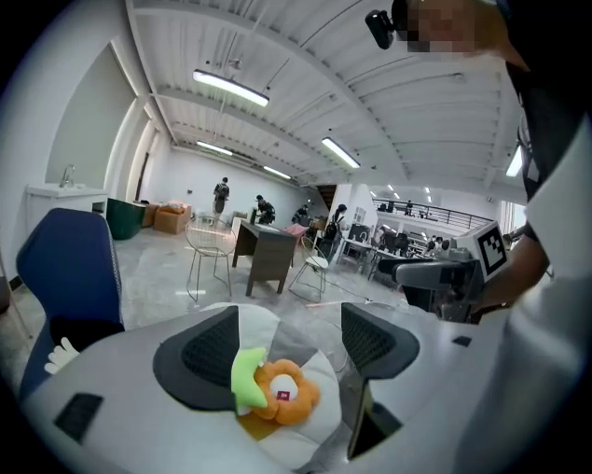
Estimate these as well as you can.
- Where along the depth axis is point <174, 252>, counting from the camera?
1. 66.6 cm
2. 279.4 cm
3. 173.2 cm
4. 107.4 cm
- 3. 173.2 cm
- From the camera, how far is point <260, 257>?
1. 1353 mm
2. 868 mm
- 1. 1353 mm
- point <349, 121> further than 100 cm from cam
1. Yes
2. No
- 1. Yes
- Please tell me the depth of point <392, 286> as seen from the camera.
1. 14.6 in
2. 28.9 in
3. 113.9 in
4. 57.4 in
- 3. 113.9 in
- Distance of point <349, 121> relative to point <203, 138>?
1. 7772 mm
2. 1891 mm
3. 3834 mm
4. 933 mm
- 3. 3834 mm
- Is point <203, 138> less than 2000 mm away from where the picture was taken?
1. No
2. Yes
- 1. No
